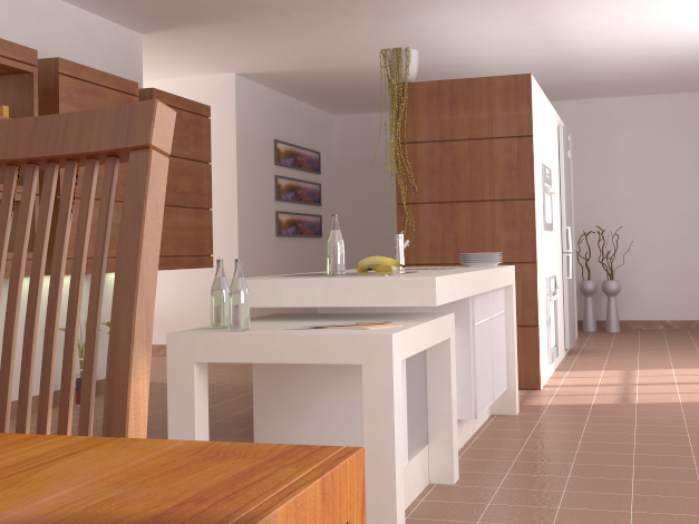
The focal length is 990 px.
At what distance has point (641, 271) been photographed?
10615 millimetres

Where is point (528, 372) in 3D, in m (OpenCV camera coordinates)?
(1.13, 0.70, 6.29)

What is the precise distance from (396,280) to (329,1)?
11.0ft

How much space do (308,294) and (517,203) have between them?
3074 millimetres

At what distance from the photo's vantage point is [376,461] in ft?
9.68

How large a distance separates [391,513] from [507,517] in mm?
564

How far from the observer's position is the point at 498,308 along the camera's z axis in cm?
507

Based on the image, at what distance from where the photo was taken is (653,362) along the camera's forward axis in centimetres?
759

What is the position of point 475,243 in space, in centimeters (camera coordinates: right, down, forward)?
(81, -12, 637)

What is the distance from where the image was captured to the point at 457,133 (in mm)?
6388

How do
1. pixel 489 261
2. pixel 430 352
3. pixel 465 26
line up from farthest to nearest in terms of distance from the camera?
pixel 465 26, pixel 489 261, pixel 430 352

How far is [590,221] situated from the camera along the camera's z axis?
1075 centimetres

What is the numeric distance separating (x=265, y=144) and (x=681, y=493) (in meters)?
6.41

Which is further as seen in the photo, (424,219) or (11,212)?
(424,219)

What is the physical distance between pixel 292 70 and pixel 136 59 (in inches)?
77.3

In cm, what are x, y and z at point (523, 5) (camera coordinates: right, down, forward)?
(115, -170, 649)

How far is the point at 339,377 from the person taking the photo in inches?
137

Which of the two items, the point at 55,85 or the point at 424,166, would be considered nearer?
the point at 55,85

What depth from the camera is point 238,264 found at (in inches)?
125

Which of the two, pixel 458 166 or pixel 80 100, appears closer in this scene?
pixel 80 100

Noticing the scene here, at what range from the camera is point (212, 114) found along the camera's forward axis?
344 inches

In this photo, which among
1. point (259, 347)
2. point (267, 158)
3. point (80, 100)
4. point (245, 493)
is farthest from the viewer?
point (267, 158)

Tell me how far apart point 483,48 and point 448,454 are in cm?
479
